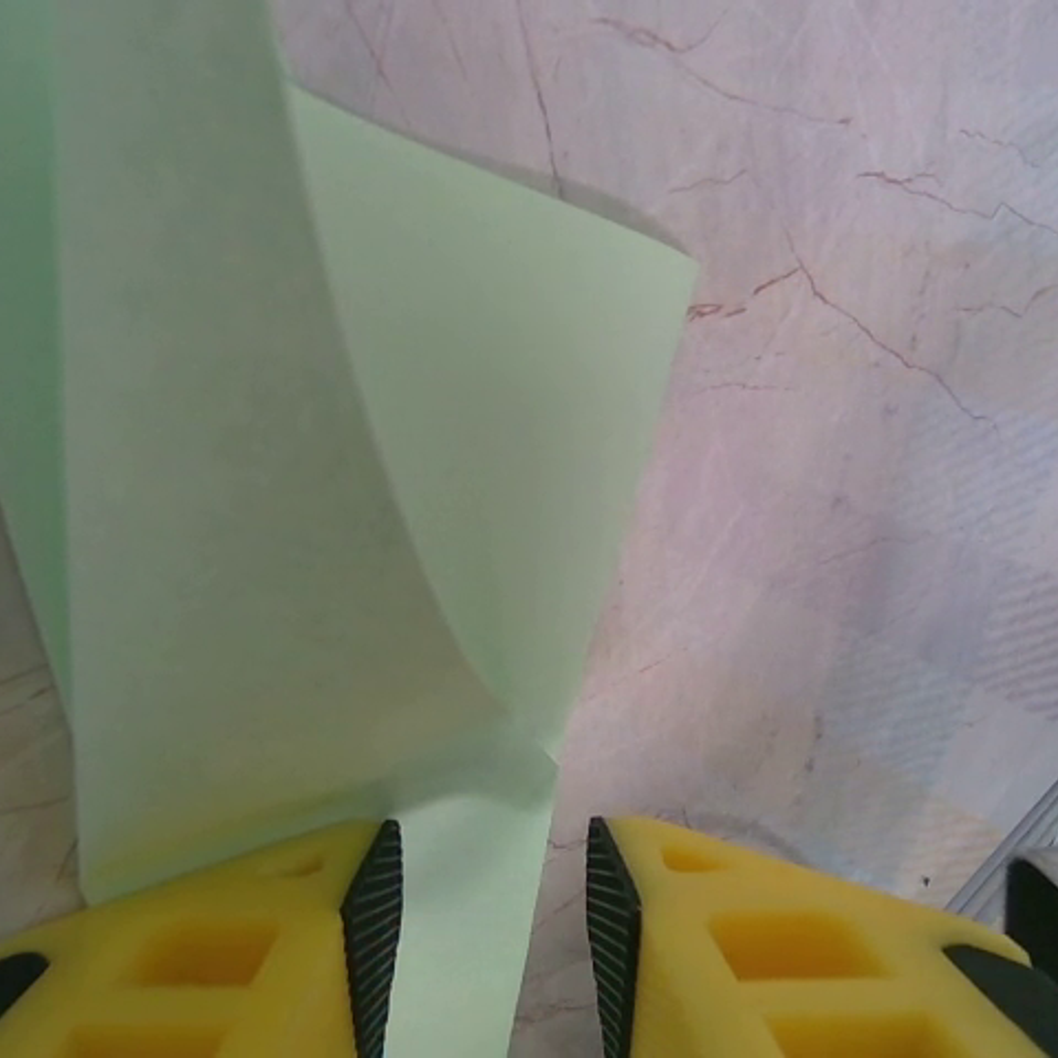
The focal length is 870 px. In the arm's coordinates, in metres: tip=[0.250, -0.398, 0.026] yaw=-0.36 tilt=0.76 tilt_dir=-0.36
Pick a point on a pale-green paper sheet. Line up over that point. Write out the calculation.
Pale-green paper sheet: at (314, 386)
Going straight down, the gripper lands at: (432, 814)
Gap right in the image ≈ -0.011 m
Gap up in the image ≈ 0.052 m
Image right, in the arm's axes = (cos(yaw), sin(yaw)) = (cos(-0.36), sin(-0.36)) = (0.936, -0.352)
Image up, in the arm's axes = (-sin(yaw), cos(yaw)) = (0.352, 0.936)
Move = gap right × image right + gap up × image up = -0.011 × (0.936, -0.352) + 0.052 × (0.352, 0.936) = (0.008, 0.053) m
Goal = tip + move = (0.250, -0.398) + (0.008, 0.053) = (0.258, -0.345) m
Distance to move = √(0.008² + 0.053²) = 0.054 m
Lined up to begin with (within 0.02 m)? 0.054 ≥ 0.02, so no
